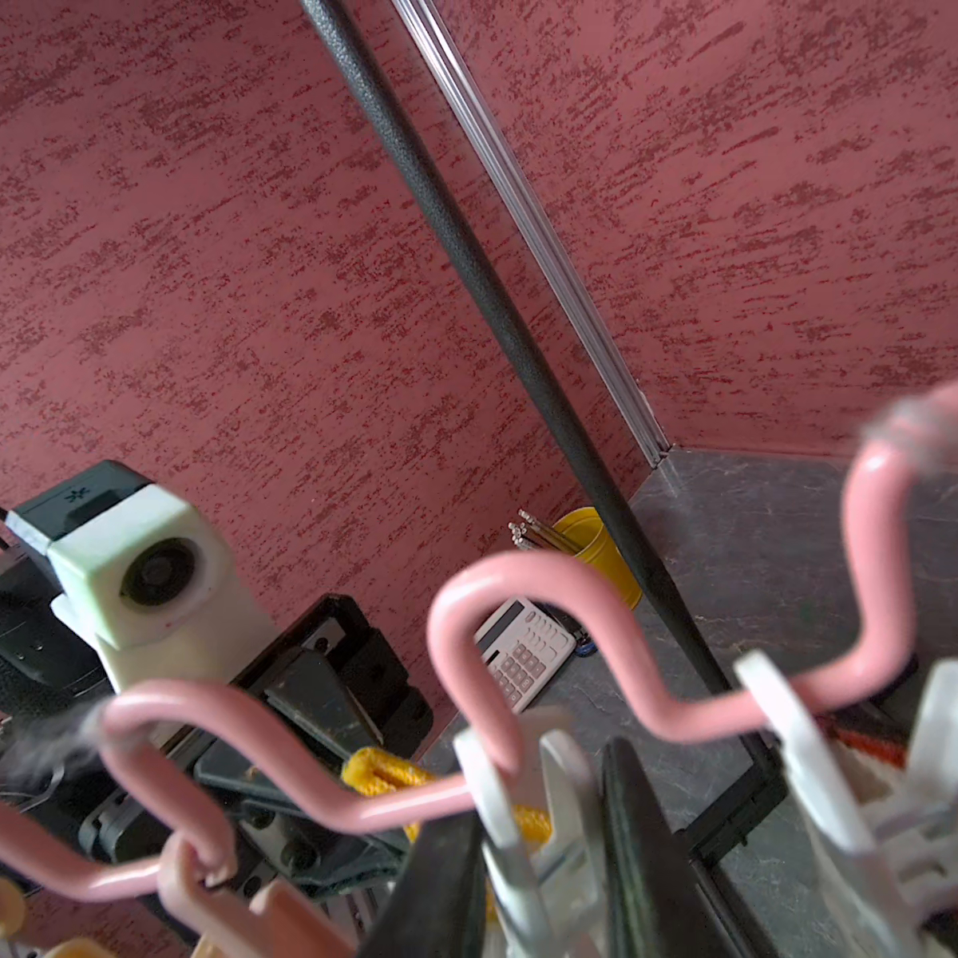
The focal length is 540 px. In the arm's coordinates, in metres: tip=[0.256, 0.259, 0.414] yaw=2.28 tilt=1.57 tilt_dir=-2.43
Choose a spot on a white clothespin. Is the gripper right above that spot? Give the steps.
White clothespin: pixel (909, 853)
Spot straight below the gripper: (549, 775)
Offset right in the image ≈ 0.048 m
Offset up in the image ≈ -0.015 m
Image right, in the arm's axes = (cos(yaw), sin(yaw)) = (cos(2.28), sin(2.28)) = (-0.651, 0.759)
Image up, in the arm's axes = (-sin(yaw), cos(yaw)) = (-0.759, -0.651)
Move = offset right · image right + offset up · image up = 0.048 · (-0.651, 0.759) + (-0.015) · (-0.759, -0.651) = (-0.020, 0.046) m
Target = tip + move = (0.256, 0.259) + (-0.020, 0.046) = (0.236, 0.305) m
Distance to move = √((-0.020)² + 0.046²) = 0.050 m
Lined up (within 0.02 m)? 0.050 ≥ 0.02, so no
